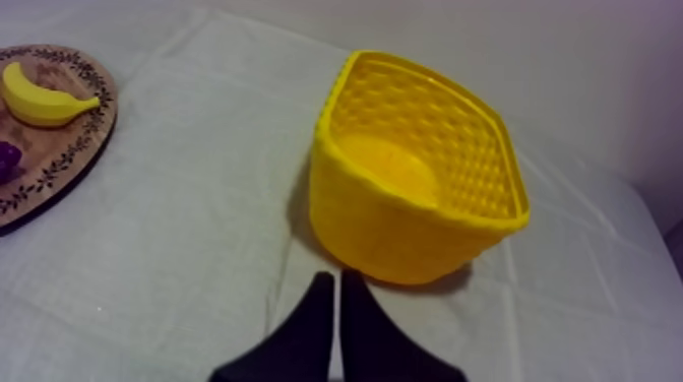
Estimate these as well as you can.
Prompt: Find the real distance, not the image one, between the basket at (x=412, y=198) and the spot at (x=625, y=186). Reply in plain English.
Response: The 3D distance between the basket at (x=412, y=198) and the spot at (x=625, y=186) comes to 70.0cm.

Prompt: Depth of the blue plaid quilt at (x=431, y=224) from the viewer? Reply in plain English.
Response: This photo doesn't show any blue plaid quilt.

